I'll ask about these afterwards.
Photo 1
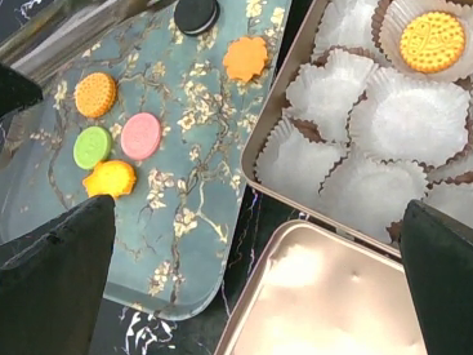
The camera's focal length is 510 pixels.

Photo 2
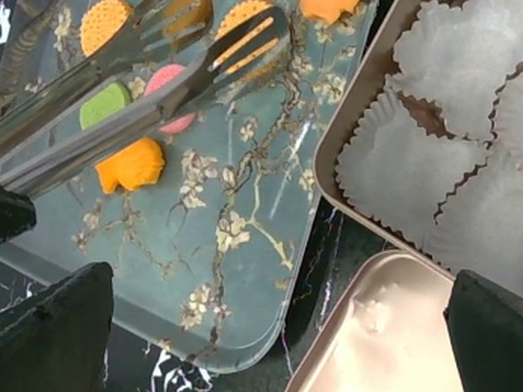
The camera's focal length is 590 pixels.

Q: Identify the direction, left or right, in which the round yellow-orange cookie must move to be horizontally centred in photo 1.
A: Left.
